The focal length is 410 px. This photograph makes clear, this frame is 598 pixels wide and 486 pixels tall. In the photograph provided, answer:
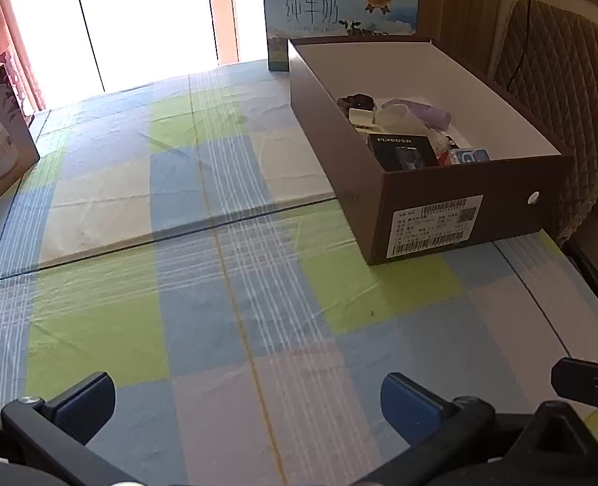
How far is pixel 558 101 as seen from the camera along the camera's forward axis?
0.749 m

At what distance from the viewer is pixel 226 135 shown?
58.7 centimetres

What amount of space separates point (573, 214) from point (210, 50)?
63.66 inches

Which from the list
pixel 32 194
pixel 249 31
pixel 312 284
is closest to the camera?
pixel 312 284

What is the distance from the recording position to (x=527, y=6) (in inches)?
29.13

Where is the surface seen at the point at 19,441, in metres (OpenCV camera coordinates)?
(-0.061, 0.043, 0.067)

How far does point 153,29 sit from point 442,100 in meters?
1.472

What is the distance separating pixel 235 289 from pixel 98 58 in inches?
65.03

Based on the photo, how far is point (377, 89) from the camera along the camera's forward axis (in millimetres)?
648

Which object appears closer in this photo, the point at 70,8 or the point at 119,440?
the point at 119,440

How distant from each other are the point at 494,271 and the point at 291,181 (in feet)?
0.866

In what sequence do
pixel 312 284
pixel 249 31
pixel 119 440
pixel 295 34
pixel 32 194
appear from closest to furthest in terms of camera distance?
pixel 119 440 < pixel 312 284 < pixel 32 194 < pixel 295 34 < pixel 249 31

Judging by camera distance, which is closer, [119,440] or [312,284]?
[119,440]

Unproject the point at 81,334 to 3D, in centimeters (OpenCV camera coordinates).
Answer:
(-20.9, 8.7, 35.1)

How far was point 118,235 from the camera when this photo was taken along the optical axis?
17.55 inches

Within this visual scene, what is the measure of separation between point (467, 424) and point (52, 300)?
421mm

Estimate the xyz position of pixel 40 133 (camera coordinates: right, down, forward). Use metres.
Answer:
(-0.464, -0.213, 0.629)

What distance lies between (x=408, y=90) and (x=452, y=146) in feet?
0.554

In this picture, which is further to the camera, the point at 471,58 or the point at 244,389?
the point at 471,58

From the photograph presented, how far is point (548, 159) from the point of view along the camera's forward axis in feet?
1.184

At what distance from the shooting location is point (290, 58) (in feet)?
1.843

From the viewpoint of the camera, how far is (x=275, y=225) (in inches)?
17.95

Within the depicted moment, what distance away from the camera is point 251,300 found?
384mm
